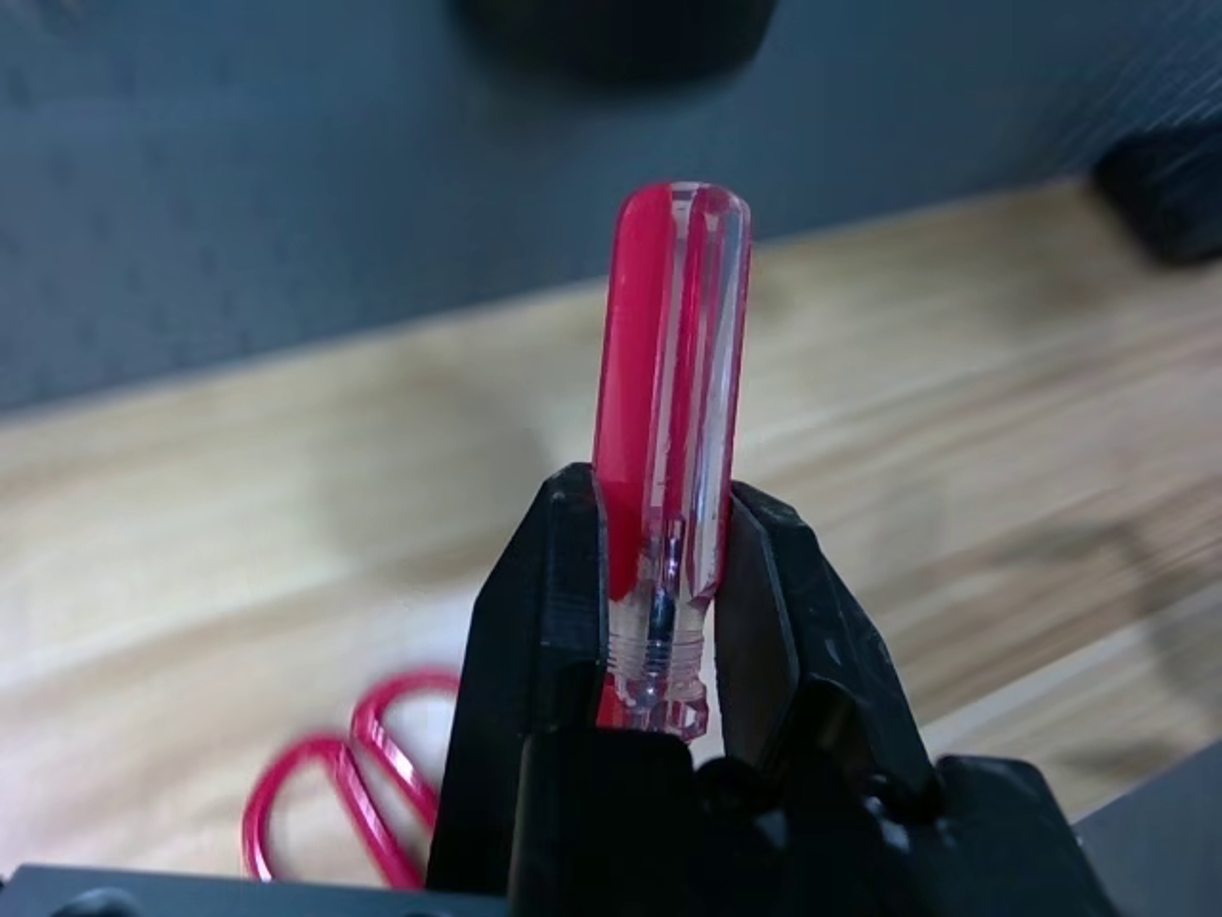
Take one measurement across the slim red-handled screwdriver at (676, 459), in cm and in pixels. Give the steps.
Physical size ≈ 2.0 cm
Edge pixels: (595, 452), (730, 465)
Apparent size = √((730 - 595)² + (465 - 452)²) = 136 px
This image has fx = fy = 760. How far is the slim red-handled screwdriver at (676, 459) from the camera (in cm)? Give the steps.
Distance = focal length × physical size / apparent size = 760 × 2.0 / 136 = 11.2 cm
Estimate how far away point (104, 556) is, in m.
0.294
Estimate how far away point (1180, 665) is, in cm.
29.4
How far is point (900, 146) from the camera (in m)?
0.368
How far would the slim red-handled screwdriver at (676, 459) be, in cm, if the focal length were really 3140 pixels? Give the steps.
Distance = focal length × physical size / apparent size = 3140 × 2.0 / 136 = 46.2 cm
